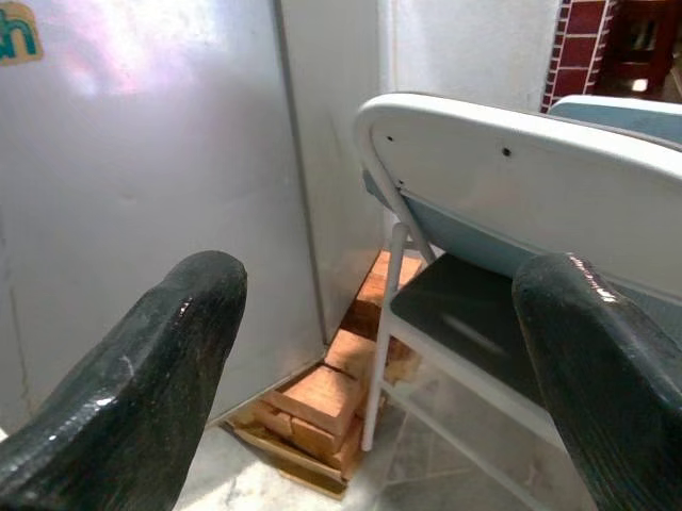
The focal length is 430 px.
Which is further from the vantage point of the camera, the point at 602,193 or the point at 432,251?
the point at 432,251

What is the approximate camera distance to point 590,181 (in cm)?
34.9

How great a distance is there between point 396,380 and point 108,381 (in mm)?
891

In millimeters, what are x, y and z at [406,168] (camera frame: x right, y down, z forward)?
(74, -91, 493)

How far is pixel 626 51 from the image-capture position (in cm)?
76.9

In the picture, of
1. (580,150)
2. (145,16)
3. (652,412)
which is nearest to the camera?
(652,412)

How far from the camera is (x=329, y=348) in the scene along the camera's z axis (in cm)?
89.7

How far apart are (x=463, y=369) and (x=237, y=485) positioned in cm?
55.9

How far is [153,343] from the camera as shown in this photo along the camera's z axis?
2.54 inches

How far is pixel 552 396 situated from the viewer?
0.279 feet

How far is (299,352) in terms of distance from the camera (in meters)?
0.836

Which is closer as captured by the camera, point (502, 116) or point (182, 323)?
point (182, 323)

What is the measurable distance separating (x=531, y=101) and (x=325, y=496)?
2.918 feet

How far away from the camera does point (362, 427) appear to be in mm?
880

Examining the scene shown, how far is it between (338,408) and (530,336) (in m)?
0.763

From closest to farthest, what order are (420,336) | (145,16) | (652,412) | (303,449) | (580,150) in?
1. (652,412)
2. (580,150)
3. (145,16)
4. (420,336)
5. (303,449)

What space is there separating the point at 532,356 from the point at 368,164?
1.434 feet

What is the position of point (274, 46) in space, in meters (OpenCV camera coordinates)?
(-0.089, -0.267, 0.570)

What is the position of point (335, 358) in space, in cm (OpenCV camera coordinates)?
(-1.3, 22.3, 87.4)

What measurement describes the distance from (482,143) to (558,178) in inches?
2.81

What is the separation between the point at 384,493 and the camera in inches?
33.86

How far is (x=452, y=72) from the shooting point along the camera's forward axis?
0.902m

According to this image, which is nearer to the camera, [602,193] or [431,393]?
[602,193]
